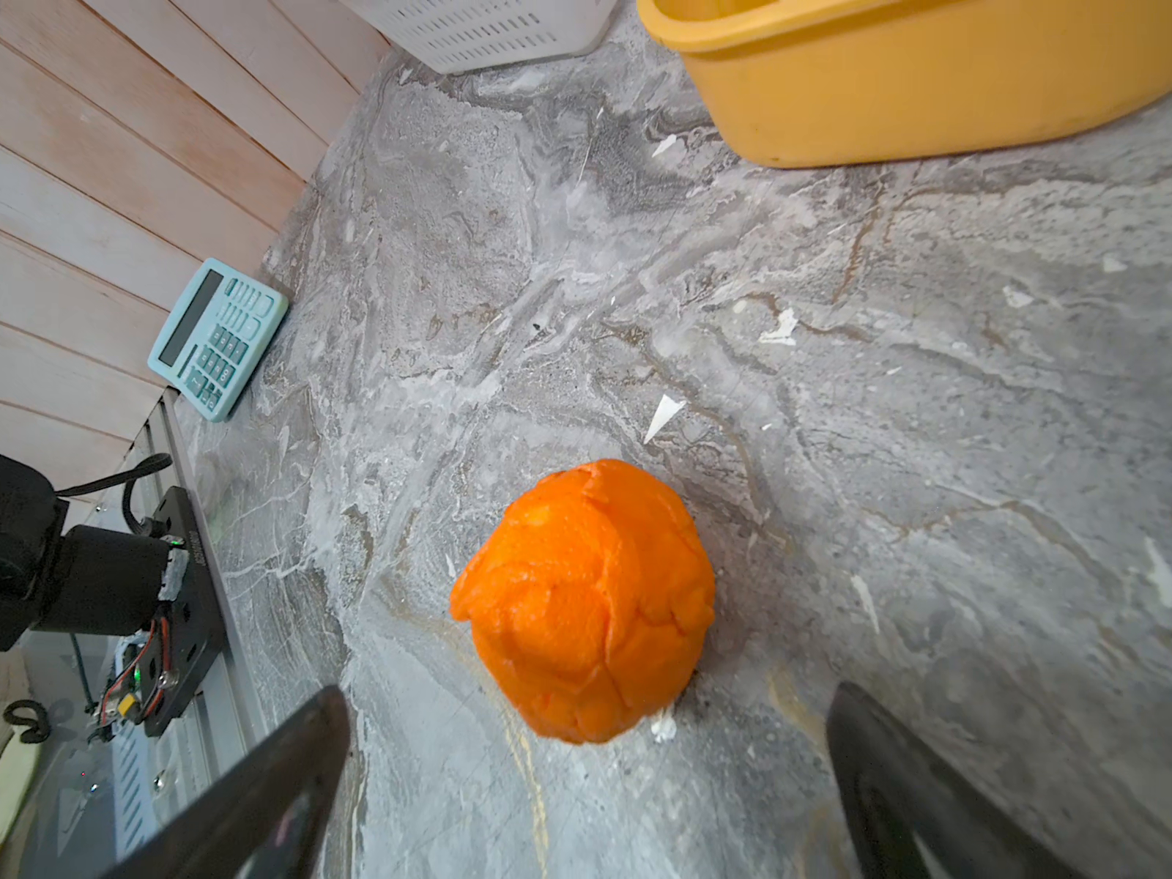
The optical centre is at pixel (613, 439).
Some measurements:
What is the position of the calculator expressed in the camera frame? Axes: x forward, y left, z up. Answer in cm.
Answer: (45.8, 34.0, 10.5)
